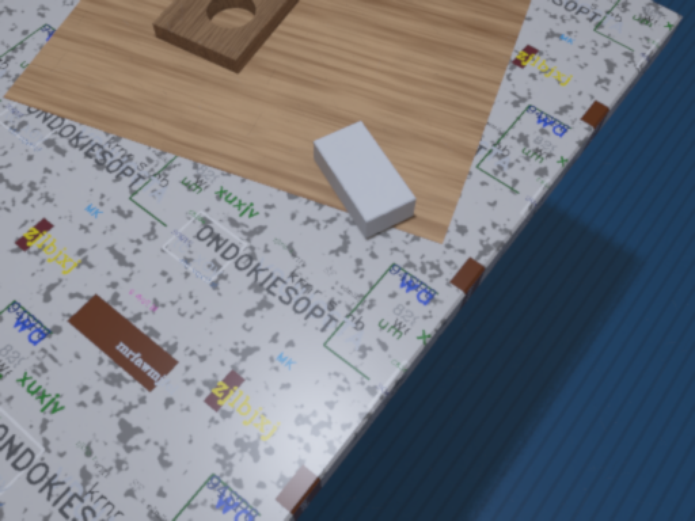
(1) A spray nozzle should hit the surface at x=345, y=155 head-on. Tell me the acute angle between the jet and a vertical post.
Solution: 0°
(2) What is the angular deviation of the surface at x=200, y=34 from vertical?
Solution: 89°
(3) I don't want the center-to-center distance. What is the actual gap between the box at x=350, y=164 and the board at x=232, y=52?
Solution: 9.3cm
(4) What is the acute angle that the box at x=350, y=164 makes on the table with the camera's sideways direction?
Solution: 61°
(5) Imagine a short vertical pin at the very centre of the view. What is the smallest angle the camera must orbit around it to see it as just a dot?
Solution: 28°
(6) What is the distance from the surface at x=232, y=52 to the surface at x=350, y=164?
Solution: 13.1cm
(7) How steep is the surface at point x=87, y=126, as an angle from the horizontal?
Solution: 2°
